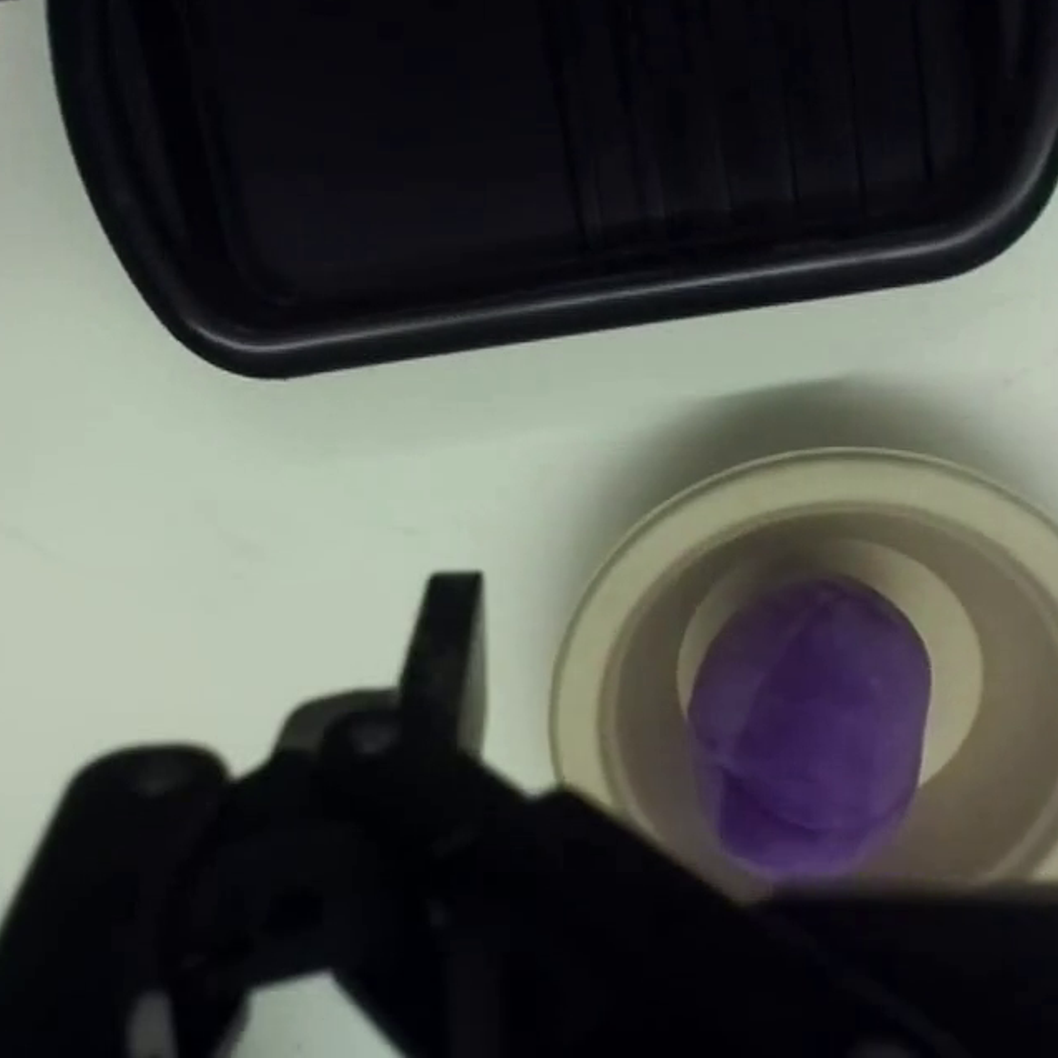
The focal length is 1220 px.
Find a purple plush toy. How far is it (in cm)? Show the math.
Position in the image: (809, 695)
Edge pixels: (691, 729), (922, 729)
Size in the image = 922 - 691 = 231 px
Actual size: about 5.8 cm
Distance = focal length * actual size / size in the image = 1220 * 5.8 / 231 = 30.6 cm
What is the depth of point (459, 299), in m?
0.33
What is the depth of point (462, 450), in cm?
35.9
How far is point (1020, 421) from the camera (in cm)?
34.1
